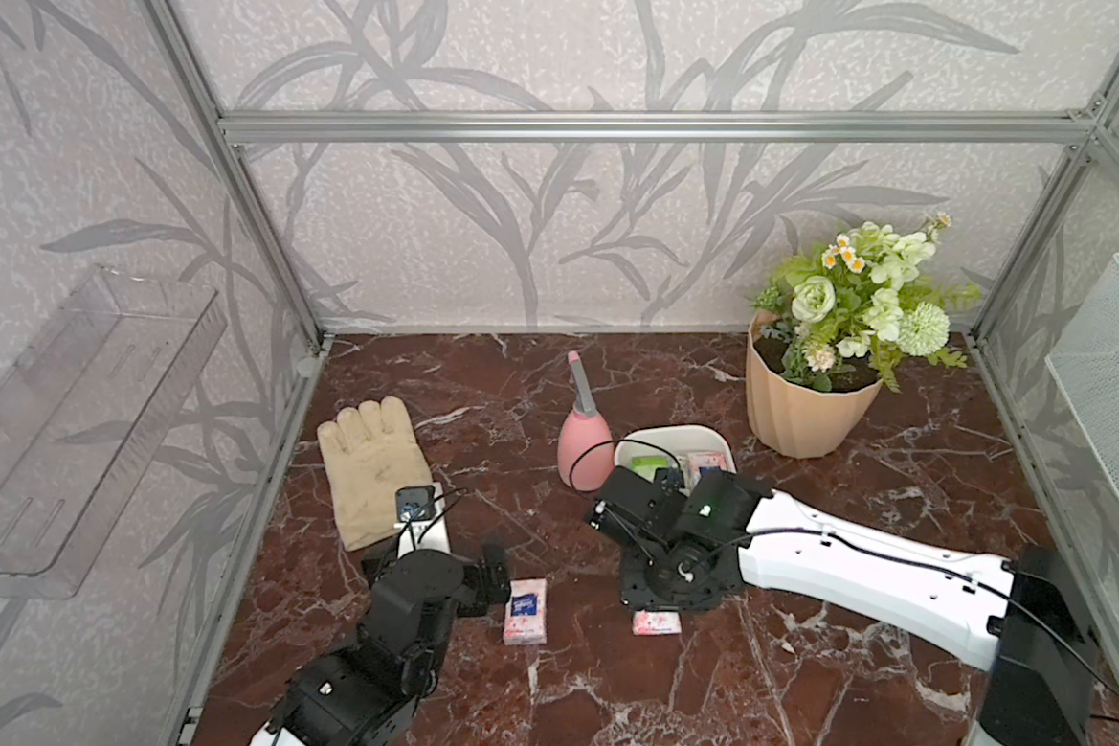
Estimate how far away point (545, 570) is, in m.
0.950
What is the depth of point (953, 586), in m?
0.471
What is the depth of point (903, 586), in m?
0.486
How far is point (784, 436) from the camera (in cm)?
101.5
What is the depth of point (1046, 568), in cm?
46.7
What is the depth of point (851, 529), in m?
0.519
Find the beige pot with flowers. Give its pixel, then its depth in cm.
(811, 387), 92.4 cm
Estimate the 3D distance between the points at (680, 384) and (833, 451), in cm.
26.3
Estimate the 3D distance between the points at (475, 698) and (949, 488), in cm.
71.9
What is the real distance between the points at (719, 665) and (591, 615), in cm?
17.2
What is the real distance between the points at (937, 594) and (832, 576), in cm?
6.8
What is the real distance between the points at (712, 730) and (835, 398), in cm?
43.7
